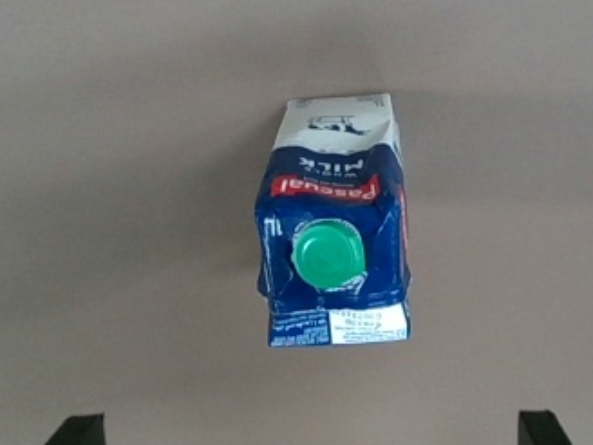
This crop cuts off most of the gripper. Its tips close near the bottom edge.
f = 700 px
the milk at column 333, row 248 side-to-side offset relative to the gripper: right: 0.1 centimeters
forward fingertip travel left to the milk at column 333, row 248: 15.7 centimeters
